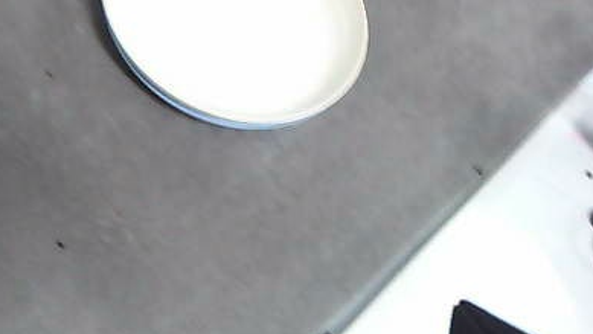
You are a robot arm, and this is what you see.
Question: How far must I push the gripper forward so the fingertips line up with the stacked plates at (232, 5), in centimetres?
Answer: 43.0 centimetres.

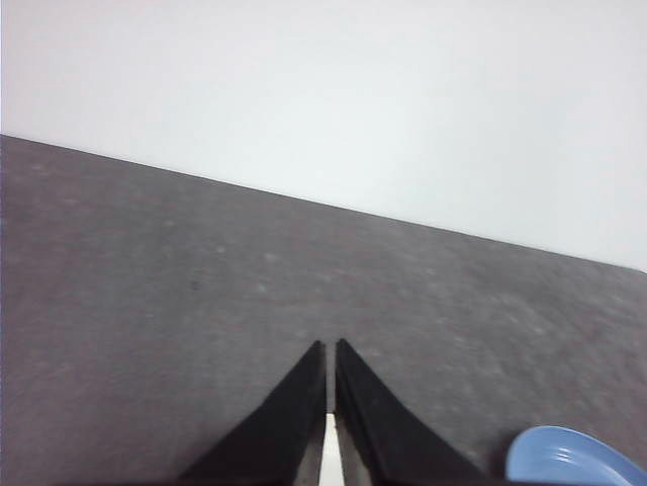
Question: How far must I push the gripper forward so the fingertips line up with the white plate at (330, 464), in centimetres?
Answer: 18.7 centimetres.

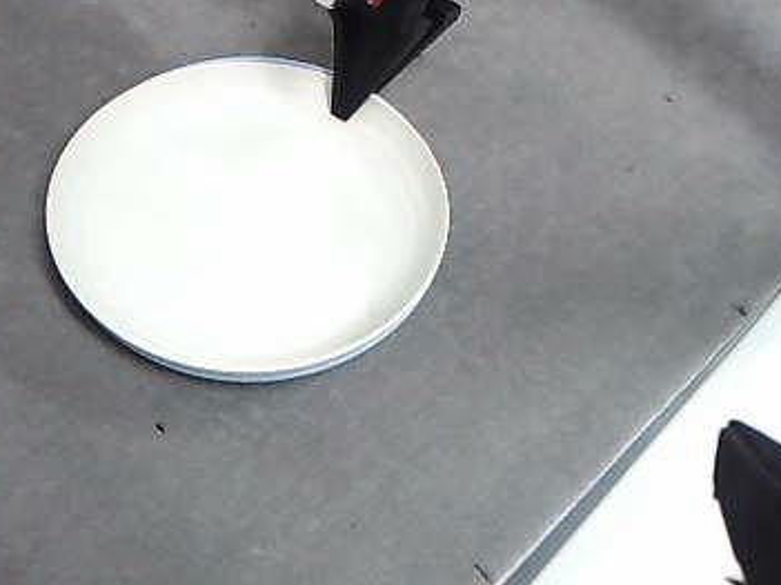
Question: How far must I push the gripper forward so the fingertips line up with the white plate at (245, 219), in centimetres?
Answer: 40.0 centimetres.

